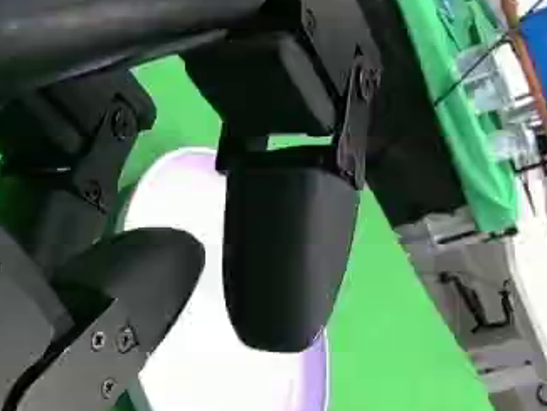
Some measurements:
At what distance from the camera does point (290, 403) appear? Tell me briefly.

Depth: 41.3 centimeters.

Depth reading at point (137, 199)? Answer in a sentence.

It's roughly 32.4 centimeters from the lens.

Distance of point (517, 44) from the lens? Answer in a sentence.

It's about 99.5 centimeters away.

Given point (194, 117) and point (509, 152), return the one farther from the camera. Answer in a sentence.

Point (509, 152), it's more distant.

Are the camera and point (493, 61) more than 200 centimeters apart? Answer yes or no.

No.

